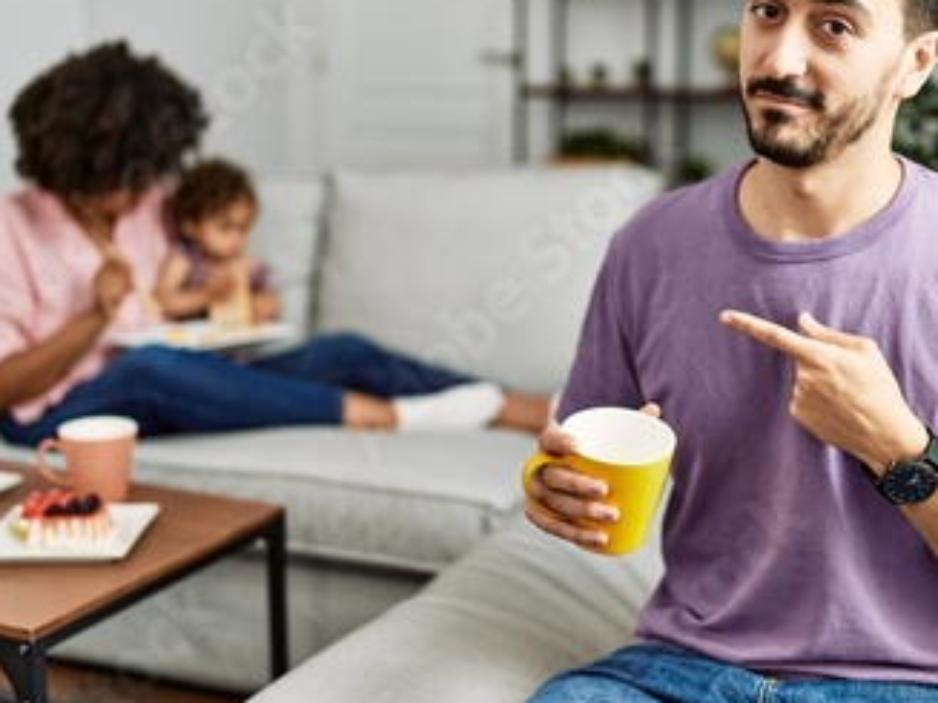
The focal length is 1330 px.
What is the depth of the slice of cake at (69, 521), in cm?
160.2
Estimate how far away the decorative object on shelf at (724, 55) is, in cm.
501.2
